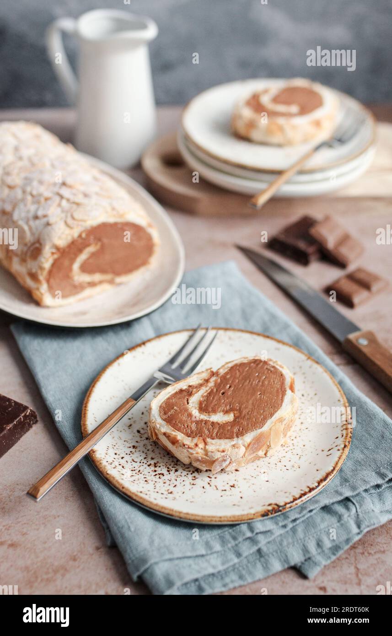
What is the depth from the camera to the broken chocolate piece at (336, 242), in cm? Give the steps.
Opposite edges: (314, 223), (355, 262)
Real span parallel to the image plane ≈ 5.3 cm
Span in pixels = √((355 - 314)² + (262 - 223)²) = 57 px
Focal length ≈ 1140 px
Distance = focal length · real span / span in pixels = 1140 · 5.3 / 57 = 106.0 cm
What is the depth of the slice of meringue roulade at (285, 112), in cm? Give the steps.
Opposite edges: (231, 115), (339, 115)
Real span parallel to the image plane ≈ 10.8 cm
Span in pixels = 339 - 231 = 108 px
Distance = focal length · real span / span in pixels = 1140 · 10.8 / 108 = 114.0 cm
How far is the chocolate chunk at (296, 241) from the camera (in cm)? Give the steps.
Opposite edges: (267, 245), (318, 245)
Real span parallel to the image plane ≈ 4.9 cm
Span in pixels = 318 - 267 = 51 px
Distance = focal length · real span / span in pixels = 1140 · 4.9 / 51 = 109.5 cm
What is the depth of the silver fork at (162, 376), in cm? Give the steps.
Opposite edges: (40, 499), (214, 330)
Real span parallel to the image plane ≈ 19.2 cm
Span in pixels = √((214 - 40)² + (499 - 330)²) = 243 px
Distance = focal length · real span / span in pixels = 1140 · 19.2 / 243 = 90.1 cm
